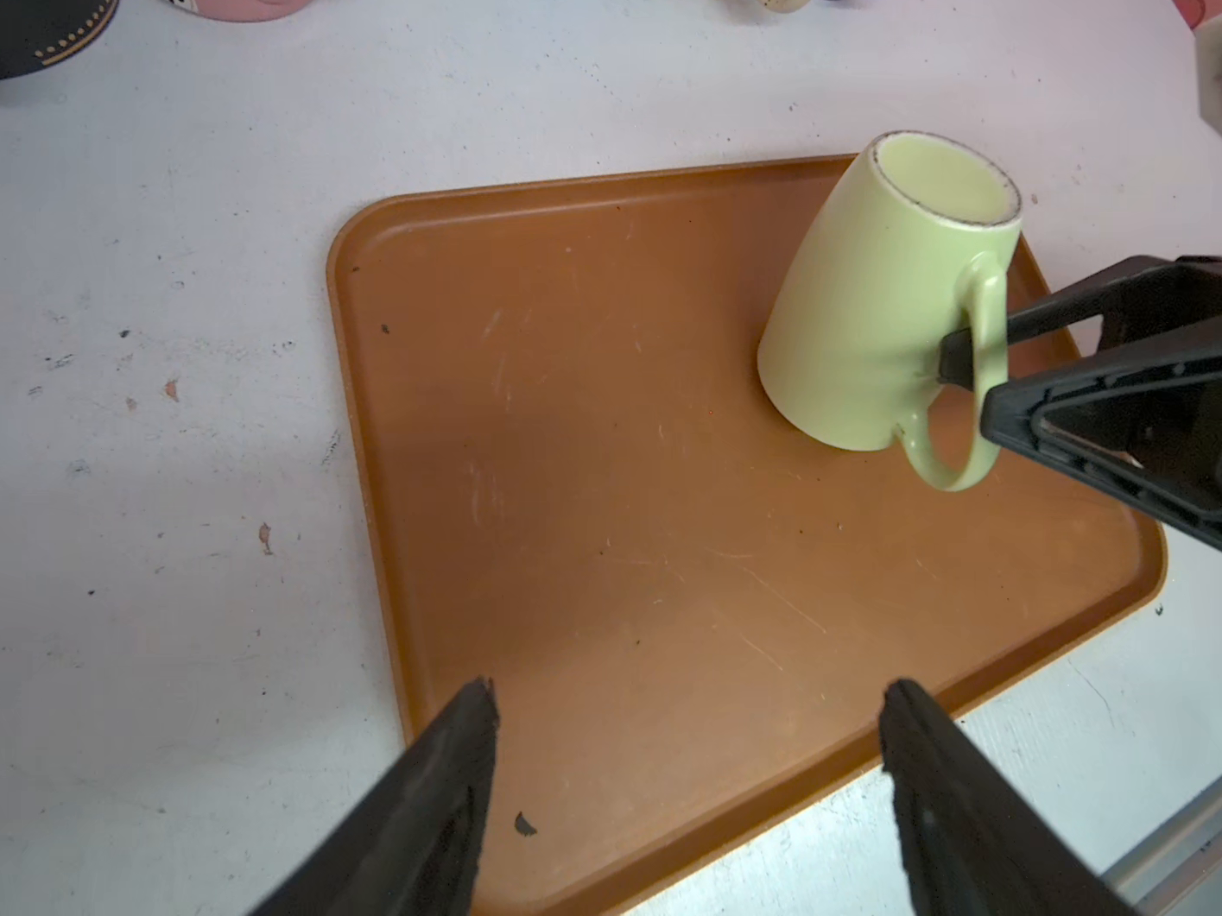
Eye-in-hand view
Can I get the width of the pale green mug at 895,277? Roughly is fine. Reply in plain English. -> The pale green mug at 895,277 has a width of 84 millimeters.
Compare the pale green mug at 895,277 with the brown tray at 693,579: which one is closer to the camera? Reply in plain English. -> Between the brown tray at 693,579 and the pale green mug at 895,277, the nearer to the camera turns out to be the pale green mug.
